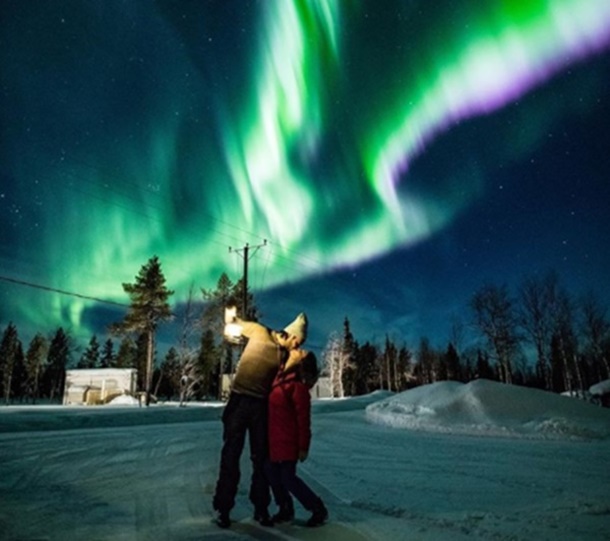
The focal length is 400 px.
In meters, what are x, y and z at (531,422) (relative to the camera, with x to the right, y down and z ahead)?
(6.66, 4.47, 11.77)

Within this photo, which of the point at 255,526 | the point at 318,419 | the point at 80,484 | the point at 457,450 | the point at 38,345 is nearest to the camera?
the point at 255,526

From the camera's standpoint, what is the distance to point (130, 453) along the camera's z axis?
7.58m

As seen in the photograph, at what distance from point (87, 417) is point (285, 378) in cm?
1520

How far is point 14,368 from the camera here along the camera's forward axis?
6475cm

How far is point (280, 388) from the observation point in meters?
3.66

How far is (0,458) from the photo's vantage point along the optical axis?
22.6 ft

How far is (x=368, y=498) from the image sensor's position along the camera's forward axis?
4.30 metres

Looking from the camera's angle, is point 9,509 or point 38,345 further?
point 38,345

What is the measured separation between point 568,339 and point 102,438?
39.3 meters

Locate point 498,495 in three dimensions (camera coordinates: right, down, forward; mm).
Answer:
(2148, 2498, 4445)

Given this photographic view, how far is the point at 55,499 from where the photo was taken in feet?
13.9

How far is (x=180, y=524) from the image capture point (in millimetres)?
3381

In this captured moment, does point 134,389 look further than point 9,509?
Yes

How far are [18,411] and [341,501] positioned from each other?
19.3 meters

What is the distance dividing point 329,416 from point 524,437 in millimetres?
9847

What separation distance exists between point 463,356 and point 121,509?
6529 centimetres

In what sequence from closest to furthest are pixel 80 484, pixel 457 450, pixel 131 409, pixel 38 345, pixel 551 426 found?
pixel 80 484 → pixel 457 450 → pixel 551 426 → pixel 131 409 → pixel 38 345

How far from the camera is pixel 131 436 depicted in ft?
34.4

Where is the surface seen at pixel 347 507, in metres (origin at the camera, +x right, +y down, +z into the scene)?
(0.42, 2.37, 4.00)

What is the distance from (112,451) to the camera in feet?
25.6

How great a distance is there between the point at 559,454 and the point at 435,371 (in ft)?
229

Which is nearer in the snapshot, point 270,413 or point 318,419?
point 270,413
